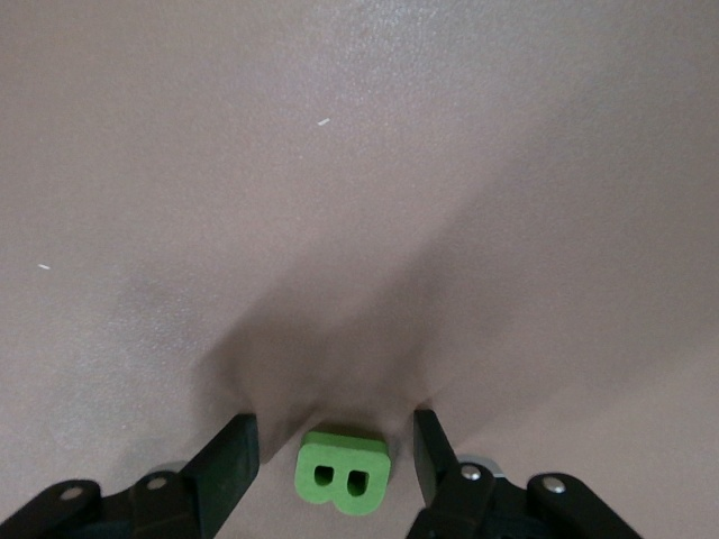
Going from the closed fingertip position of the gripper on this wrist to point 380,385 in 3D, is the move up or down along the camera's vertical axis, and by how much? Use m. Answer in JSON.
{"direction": "up", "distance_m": 0.021}

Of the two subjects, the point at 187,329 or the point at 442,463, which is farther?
the point at 187,329

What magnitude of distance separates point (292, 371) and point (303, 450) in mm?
27

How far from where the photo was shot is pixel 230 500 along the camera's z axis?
0.421 feet

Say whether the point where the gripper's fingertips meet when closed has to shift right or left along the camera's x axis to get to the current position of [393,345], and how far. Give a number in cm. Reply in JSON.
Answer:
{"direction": "right", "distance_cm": 2.1}

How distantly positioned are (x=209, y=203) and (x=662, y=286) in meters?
0.152

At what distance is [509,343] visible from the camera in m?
0.147

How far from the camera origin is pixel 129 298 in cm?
14.1

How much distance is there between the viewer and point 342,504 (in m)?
0.149

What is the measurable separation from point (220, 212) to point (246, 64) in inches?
1.80

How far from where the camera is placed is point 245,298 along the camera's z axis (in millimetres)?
142

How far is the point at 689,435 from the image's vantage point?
0.507 feet

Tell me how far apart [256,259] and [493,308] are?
80mm

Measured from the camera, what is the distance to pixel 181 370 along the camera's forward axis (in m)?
0.146

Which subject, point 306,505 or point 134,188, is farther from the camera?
point 306,505

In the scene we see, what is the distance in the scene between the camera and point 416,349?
0.482 feet

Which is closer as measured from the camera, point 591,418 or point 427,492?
point 427,492

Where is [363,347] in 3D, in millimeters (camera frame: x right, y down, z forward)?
(0, 26, 146)

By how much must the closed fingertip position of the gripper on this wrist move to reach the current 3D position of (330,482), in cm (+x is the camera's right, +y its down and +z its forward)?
(0.0, 1.3, -1.5)

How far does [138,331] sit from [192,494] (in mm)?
60

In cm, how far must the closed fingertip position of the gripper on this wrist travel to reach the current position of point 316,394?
2.4

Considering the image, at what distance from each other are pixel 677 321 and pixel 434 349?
0.277ft

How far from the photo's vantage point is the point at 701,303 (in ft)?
0.481

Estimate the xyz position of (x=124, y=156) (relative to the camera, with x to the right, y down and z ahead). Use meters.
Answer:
(-0.074, -0.036, 0.134)

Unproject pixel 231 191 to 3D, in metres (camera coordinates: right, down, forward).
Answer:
(-0.041, -0.025, 0.136)
